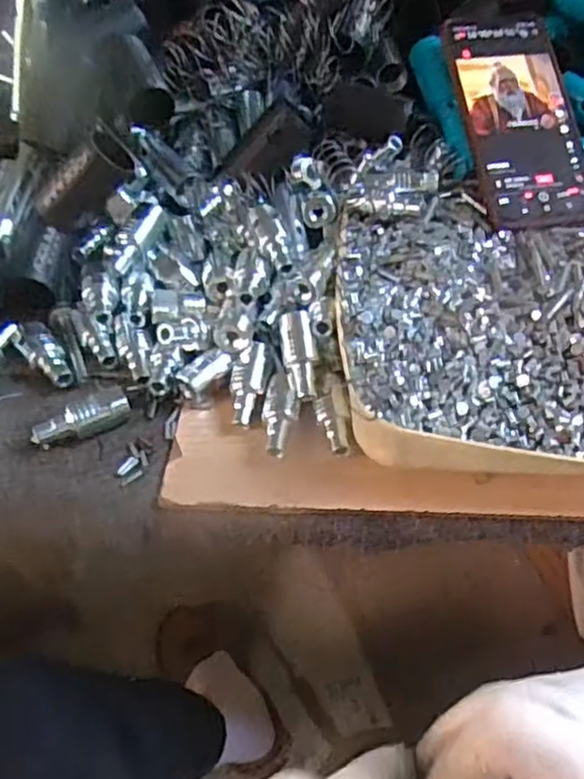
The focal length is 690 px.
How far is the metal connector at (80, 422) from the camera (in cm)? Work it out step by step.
Opposite edges: (29, 440), (129, 401)
Real size ~ 6.2 cm
Apparent size = sqrt((129 - 29)**2 + (440 - 401)**2) = 107 px
Distance from the camera = focal length * real size / apparent size = 690 * 6.2 / 107 = 40.0 cm
